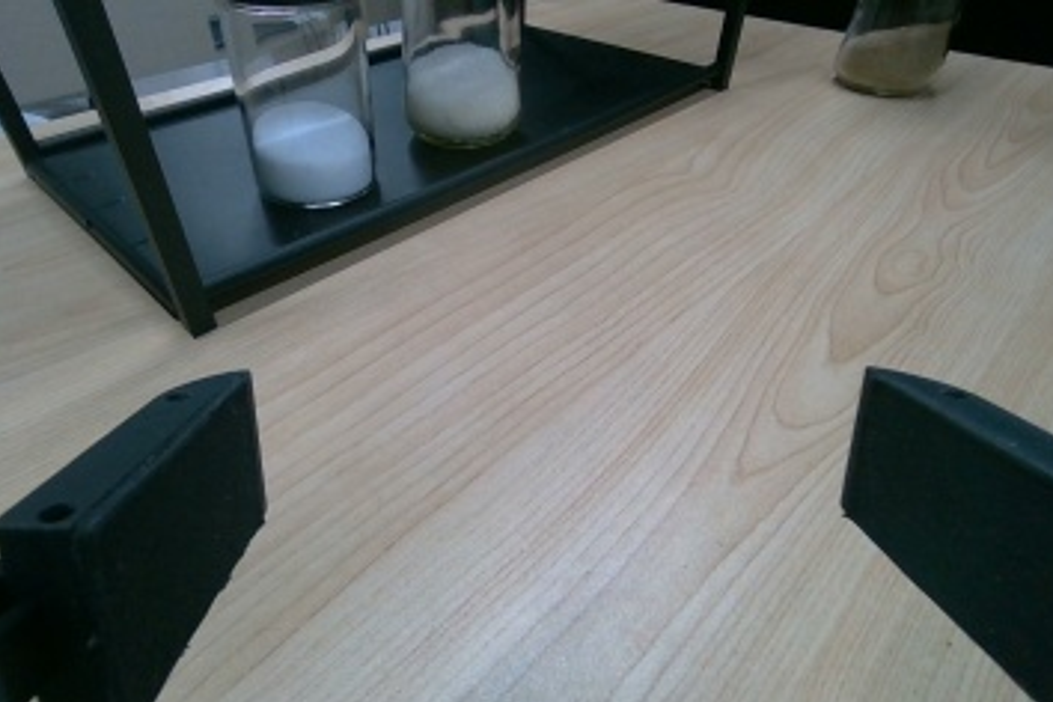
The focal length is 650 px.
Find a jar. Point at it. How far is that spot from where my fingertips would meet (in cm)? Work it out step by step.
Where the fingertips would meet: at (540, 400), depth ≈ 11.4 cm
Jar: at (292, 40), depth ≈ 24.8 cm
Forward = object depth - fingertip depth = 24.8 - 11.4 = 13.4 cm
Right of the fingertips ≈ -8.4 cm
Down from the fingertips ≈ -13.0 cm
Straight-line distance = sqrt(forward^2 + right^2 + down^2) = sqrt(13.4^2 + (-8.4)^2 + (-13.0)^2) = 20.5 cm
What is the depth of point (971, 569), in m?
0.071
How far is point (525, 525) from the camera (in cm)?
17.6
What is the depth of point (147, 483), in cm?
6.9
